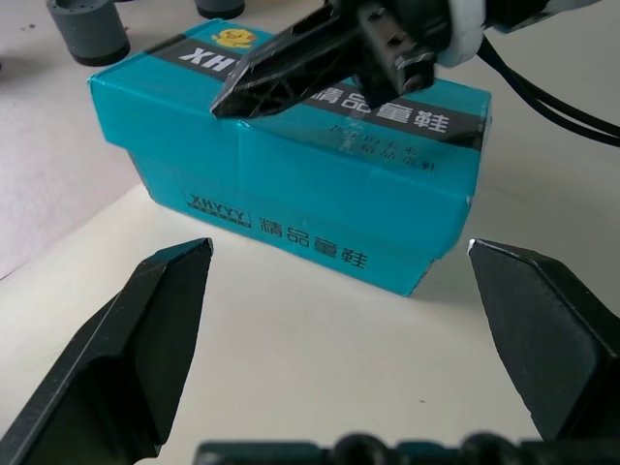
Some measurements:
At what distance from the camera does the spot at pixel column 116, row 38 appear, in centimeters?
41.1 centimeters
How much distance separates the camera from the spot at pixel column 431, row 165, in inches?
7.4 inches
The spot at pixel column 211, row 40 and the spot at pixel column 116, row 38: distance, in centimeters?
22.0 centimeters
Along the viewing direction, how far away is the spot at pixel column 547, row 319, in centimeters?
7.1 centimeters
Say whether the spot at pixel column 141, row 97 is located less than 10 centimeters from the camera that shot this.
no
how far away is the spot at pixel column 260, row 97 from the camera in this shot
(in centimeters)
17.2 centimeters
